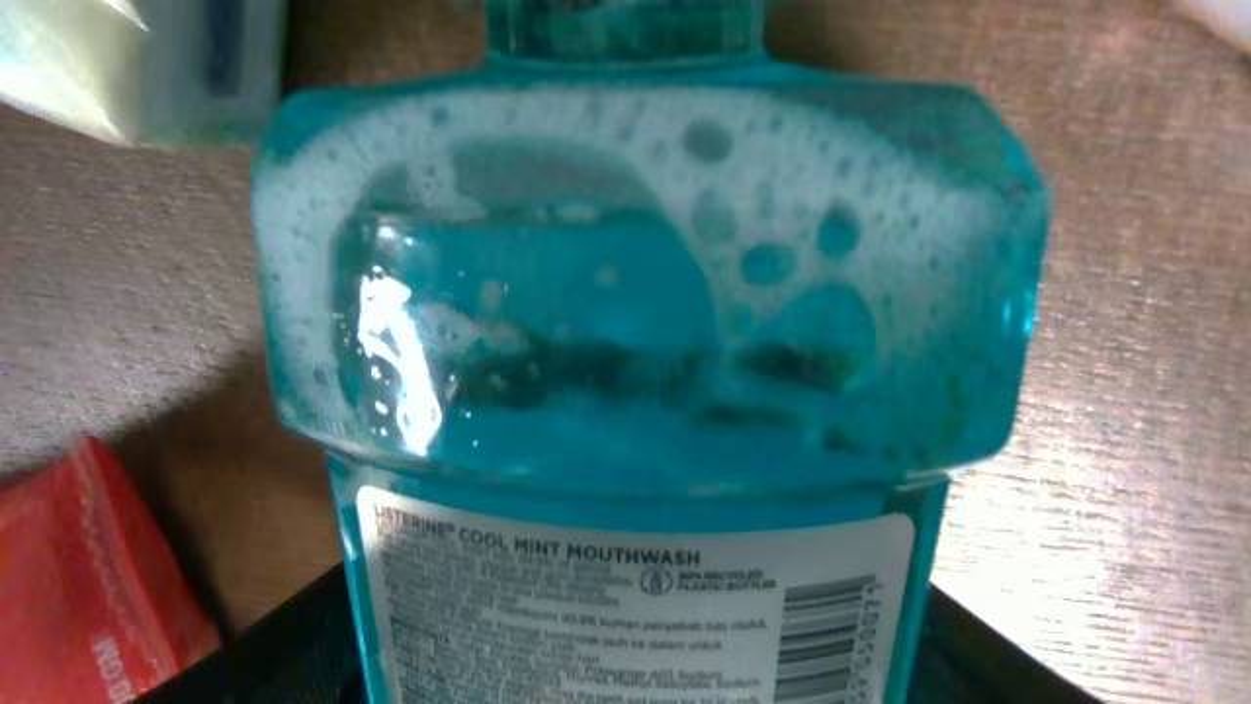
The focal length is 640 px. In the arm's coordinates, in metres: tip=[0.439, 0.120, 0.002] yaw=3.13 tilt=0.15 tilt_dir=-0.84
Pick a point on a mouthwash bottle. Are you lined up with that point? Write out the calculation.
Mouthwash bottle: at (653, 253)
Going straight down, the gripper lands at: (624, 550)
Error right in the image ≈ 0.005 m
Error up in the image ≈ 0.054 m
Image right, in the arm's axes = (cos(yaw), sin(yaw)) = (cos(3.13), sin(3.13)) = (-1.000, 0.012)
Image up, in the arm's axes = (-sin(yaw), cos(yaw)) = (-0.012, -1.000)
Move = error right × image right + error up × image up = 0.005 × (-1.000, 0.012) + 0.054 × (-0.012, -1.000) = (-0.006, -0.054) m
Goal = tip + move = (0.439, 0.120) + (-0.006, -0.054) = (0.433, 0.066) m
Length of the move = √((-0.006)² + (-0.054)²) = 0.054 m
Lined up (within 0.02 m)? 0.054 ≥ 0.02, so no
